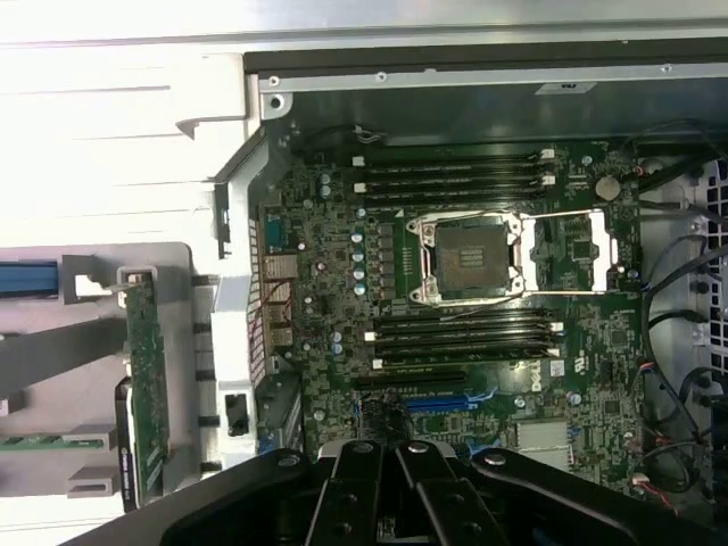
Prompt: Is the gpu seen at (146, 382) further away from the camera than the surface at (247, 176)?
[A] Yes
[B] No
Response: A

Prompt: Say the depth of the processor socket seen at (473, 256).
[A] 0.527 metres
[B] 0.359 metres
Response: B

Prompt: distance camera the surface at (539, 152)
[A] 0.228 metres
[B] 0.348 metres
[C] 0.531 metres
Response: B

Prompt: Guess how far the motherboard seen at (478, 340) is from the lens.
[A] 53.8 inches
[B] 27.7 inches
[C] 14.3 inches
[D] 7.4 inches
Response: C

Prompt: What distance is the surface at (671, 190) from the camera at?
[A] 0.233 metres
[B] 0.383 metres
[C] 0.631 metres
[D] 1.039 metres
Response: B

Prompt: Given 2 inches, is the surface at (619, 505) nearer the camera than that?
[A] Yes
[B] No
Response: B

